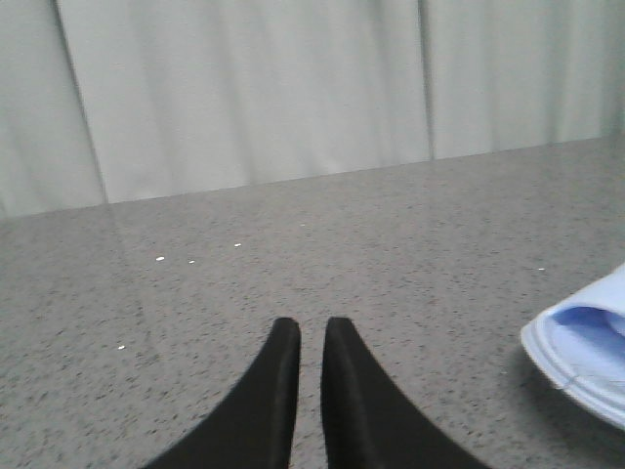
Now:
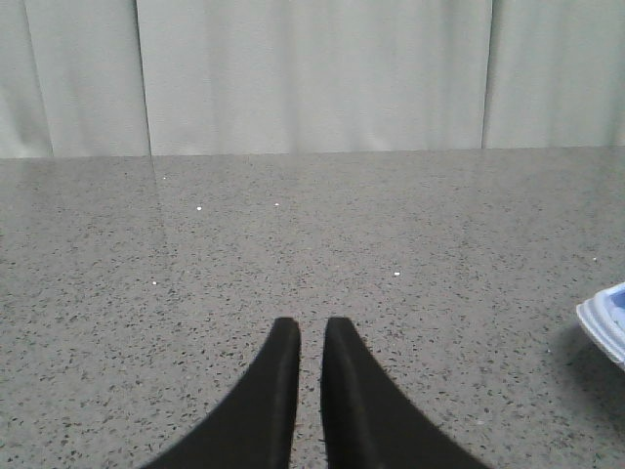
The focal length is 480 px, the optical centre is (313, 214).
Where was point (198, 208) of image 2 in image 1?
[160, 258]
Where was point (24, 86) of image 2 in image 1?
out of view
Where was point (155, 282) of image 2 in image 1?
[122, 347]
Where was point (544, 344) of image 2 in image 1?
[499, 366]
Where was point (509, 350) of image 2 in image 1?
[467, 377]
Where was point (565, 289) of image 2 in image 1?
[516, 305]
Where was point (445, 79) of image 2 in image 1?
[389, 98]
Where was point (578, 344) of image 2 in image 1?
[529, 362]
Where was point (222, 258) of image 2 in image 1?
[187, 311]
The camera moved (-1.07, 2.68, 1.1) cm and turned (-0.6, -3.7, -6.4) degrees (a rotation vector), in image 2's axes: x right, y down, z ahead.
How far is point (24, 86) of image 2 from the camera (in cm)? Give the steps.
Match in image 1: out of view, so can't triangulate
Depth by eye ≈ 56.6 cm
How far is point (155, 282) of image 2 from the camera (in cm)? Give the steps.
Match in image 1: (122, 347)
Lens distortion: small
Corrected for the turn = (122, 347) rotated by (0.6, 3.7, 6.4) degrees = (145, 319)
Disparity in y = 319 − 282 = 37 px
Pixels from centre = 319 − 214 = 105 px
Depth = (focal length × move down − pixels from centre × move ahead) ÷ disparity = (480 × 2.68 − 105 × 1.1) ÷ 37 = (1286.4 − 115.5) ÷ 37 = 1170.9 ÷ 37 = 31.6 cm
